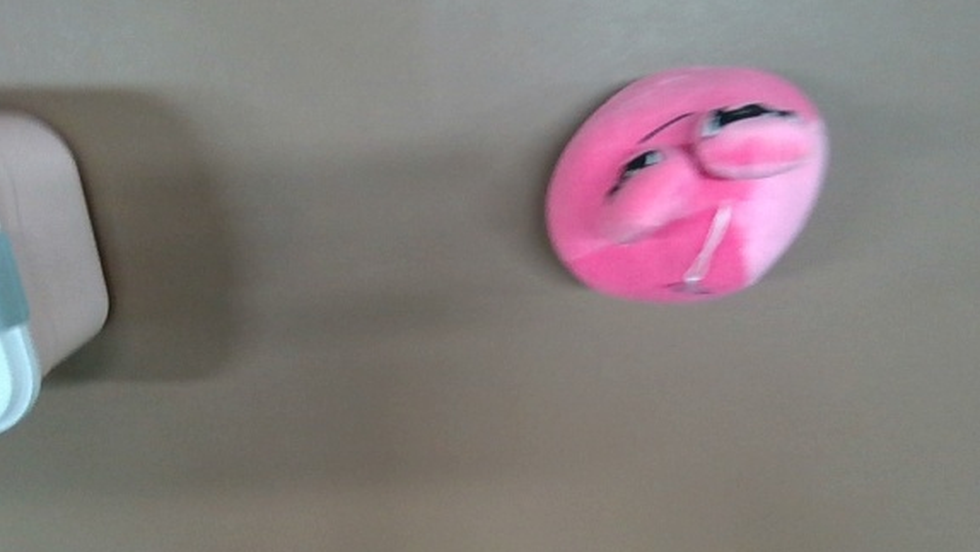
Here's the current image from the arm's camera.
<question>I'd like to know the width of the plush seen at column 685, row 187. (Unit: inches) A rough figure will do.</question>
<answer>Approximately 7 in.</answer>
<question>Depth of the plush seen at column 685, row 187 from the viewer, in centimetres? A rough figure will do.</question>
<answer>Its depth is about 35 cm.</answer>
